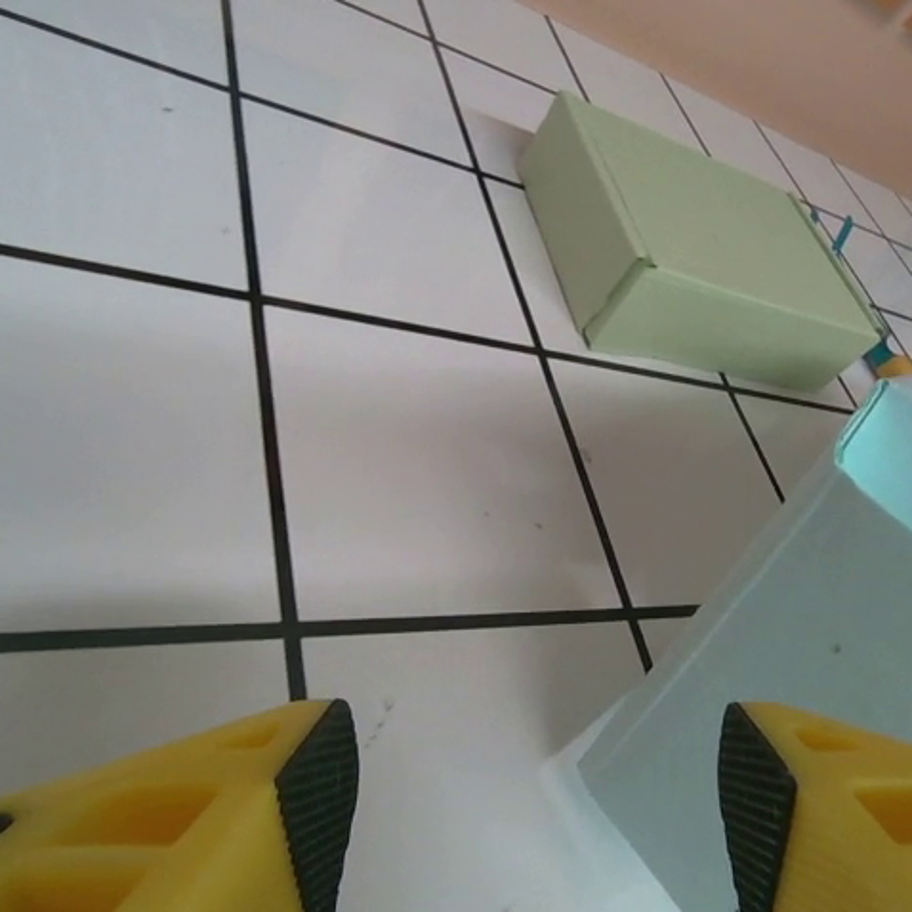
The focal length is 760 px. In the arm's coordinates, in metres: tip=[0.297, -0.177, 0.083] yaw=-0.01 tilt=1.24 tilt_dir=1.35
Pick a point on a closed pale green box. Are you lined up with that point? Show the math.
Closed pale green box: pixel (701, 239)
Spot straight below the gripper: (328, 868)
Gap right in the picture ≈ 0.095 m
Gap up in the picture ≈ 0.227 m
Picture right, in the arm's axes = (cos(yaw), sin(yaw)) = (cos(-0.01), sin(-0.01)) = (1.000, -0.010)
Picture up, in the arm's axes = (-sin(yaw), cos(yaw)) = (0.010, 1.000)
Move = gap right × picture right + gap up × picture up = 0.095 × (1.000, -0.010) + 0.227 × (0.010, 1.000) = (0.097, 0.226) m
Goal = tip + move = (0.297, -0.177) + (0.097, 0.226) = (0.394, 0.049) m
Distance to move = √(0.097² + 0.226²) = 0.246 m
Lined up (within 0.02 m)? 0.246 ≥ 0.02, so no
